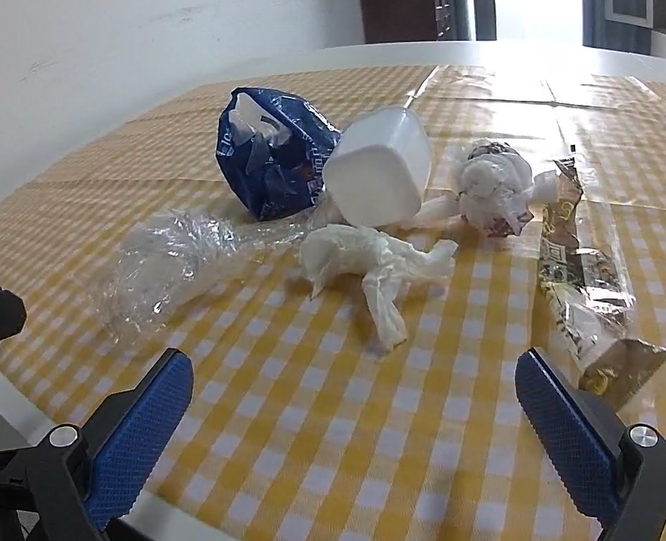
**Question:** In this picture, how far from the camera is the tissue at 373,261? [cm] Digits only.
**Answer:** 20.5

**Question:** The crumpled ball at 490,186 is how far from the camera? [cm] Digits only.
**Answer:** 21.8

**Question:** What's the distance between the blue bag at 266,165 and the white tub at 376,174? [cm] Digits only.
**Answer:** 10.1

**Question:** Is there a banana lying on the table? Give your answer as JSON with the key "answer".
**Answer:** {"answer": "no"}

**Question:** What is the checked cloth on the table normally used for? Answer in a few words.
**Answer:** Covering and protecting a table

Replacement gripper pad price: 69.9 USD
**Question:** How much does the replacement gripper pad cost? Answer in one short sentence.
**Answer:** The replacement gripper pad costs 69.9 USD.

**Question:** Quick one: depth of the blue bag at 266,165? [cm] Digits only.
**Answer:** 30.1

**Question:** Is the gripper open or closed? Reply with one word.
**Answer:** Open

